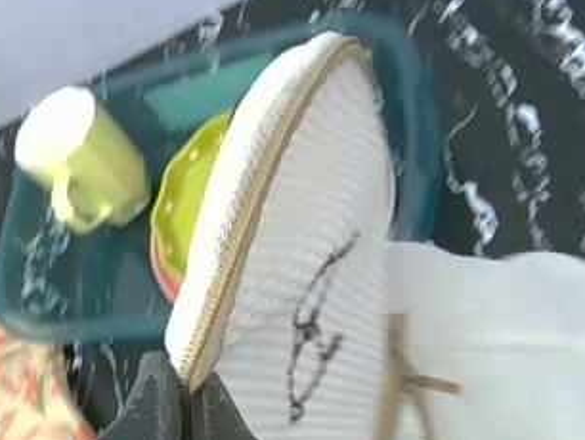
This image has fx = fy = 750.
Relative to the camera, the laundry bag at (496, 379) sits at a depth of 18.5 inches.
Relative to the camera, the spot at pixel (18, 295) sits at a depth of 23.8 inches.
Weighing the spot at pixel (43, 213) against the spot at pixel (25, 431) for camera distance, the nearer is the spot at pixel (25, 431).
Checking the spot at pixel (329, 274) against the spot at pixel (94, 261), the one with less depth is the spot at pixel (329, 274).
The estimated depth of the spot at pixel (343, 356) from the camera is 8.0 inches.
Along the camera's viewing axis, the spot at pixel (37, 360) is 23.9 inches out.
